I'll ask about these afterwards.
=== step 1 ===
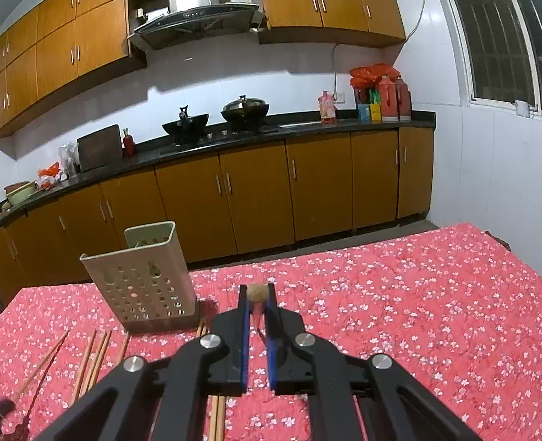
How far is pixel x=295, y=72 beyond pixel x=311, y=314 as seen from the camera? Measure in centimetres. 140.2cm
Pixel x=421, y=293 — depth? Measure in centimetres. 33.1cm
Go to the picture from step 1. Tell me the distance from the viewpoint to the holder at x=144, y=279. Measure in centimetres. 27.9cm
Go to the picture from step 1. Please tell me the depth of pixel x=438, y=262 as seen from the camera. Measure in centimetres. 39.1cm
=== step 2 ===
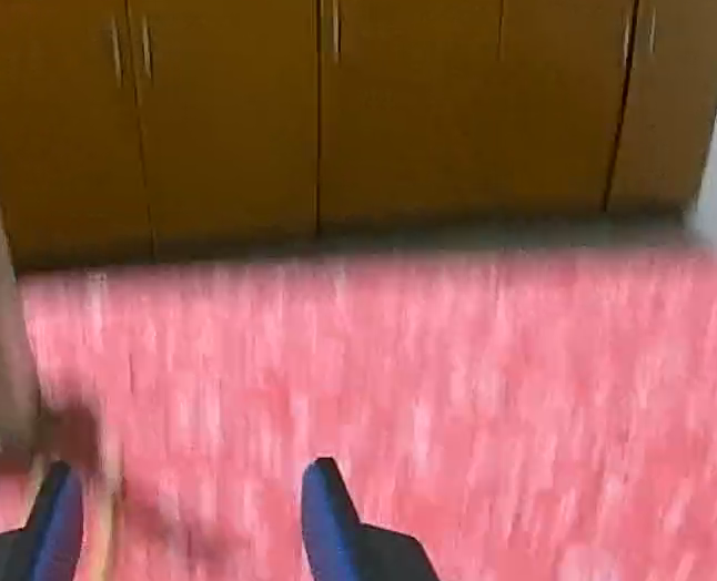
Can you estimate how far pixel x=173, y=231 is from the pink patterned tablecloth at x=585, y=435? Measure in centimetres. 128.4cm
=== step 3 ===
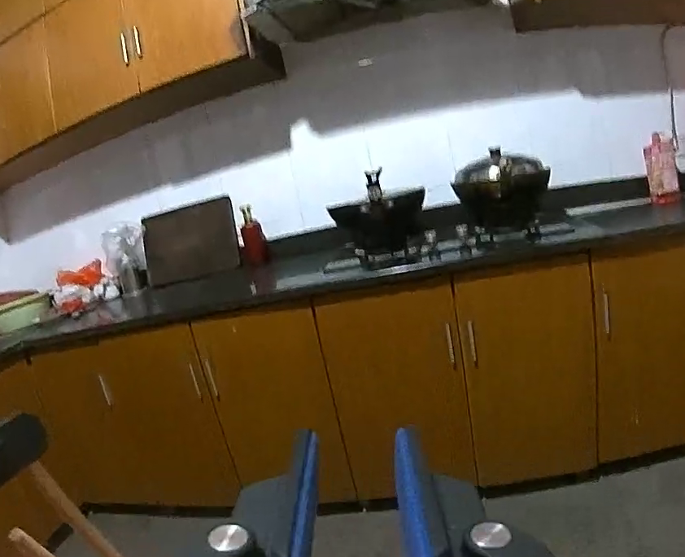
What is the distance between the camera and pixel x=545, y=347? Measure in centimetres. 127.9cm
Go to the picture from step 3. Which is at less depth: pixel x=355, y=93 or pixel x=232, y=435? pixel x=232, y=435
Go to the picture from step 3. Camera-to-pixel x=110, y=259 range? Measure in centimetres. 198.2cm
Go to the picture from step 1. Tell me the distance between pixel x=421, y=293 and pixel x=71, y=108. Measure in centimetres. 248.2cm
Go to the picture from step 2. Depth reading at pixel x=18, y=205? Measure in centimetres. 134.0cm
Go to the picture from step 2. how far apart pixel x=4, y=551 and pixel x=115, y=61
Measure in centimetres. 132.9cm
